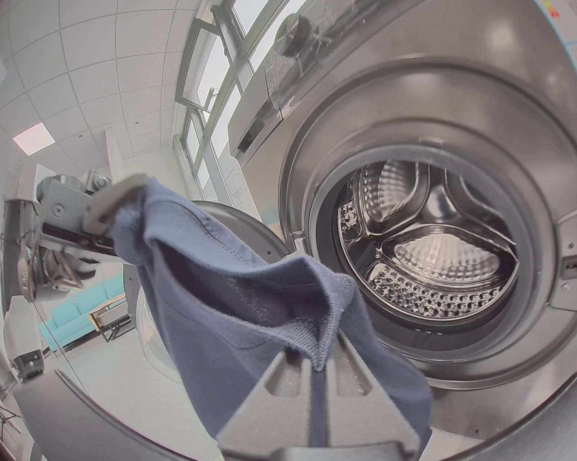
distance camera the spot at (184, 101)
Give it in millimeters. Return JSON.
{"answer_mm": 2386}
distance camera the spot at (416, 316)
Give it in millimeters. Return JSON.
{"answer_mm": 287}
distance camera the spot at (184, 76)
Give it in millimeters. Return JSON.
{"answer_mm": 2017}
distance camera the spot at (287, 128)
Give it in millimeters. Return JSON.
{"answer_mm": 256}
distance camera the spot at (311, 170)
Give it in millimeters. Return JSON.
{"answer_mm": 264}
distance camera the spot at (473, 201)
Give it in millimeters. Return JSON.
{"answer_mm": 287}
